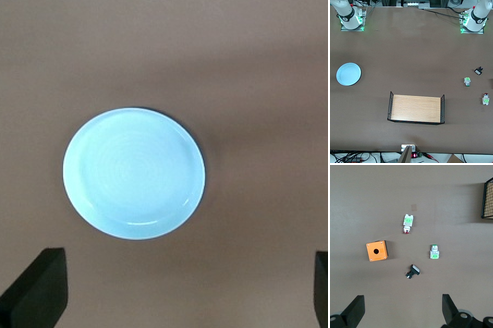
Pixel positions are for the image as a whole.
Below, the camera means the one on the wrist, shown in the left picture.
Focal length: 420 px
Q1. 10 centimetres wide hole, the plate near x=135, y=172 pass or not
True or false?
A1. false

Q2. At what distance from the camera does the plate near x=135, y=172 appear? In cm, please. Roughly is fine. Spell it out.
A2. fifty-seven centimetres

